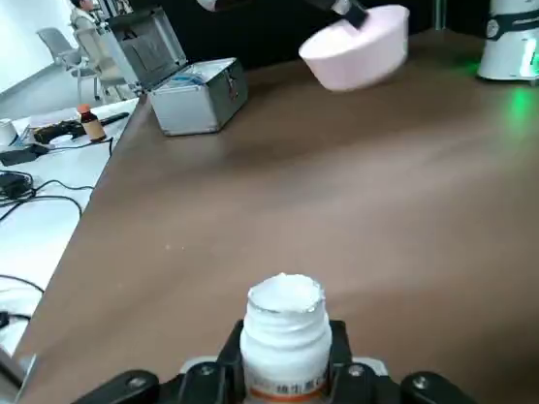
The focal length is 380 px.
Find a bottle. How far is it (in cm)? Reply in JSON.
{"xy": [91, 124], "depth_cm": 104.1}
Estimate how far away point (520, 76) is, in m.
0.862
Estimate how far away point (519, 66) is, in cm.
85.5
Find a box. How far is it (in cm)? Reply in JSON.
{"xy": [195, 98], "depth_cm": 89.1}
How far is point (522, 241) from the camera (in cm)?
46.0
